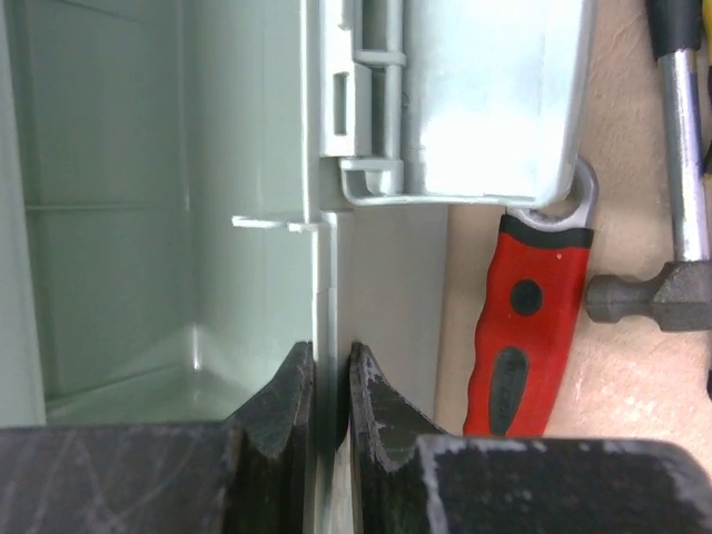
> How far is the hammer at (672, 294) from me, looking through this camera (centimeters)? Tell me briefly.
The camera is separated from the hammer at (672, 294) by 15.3 cm.
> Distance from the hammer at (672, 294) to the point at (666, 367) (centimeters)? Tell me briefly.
The 3D distance between the point at (666, 367) and the hammer at (672, 294) comes to 3.5 cm.
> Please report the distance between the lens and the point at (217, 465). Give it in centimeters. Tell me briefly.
From the viewpoint of this photo, the point at (217, 465) is 3.2 cm away.
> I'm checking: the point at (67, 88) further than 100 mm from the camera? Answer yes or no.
yes
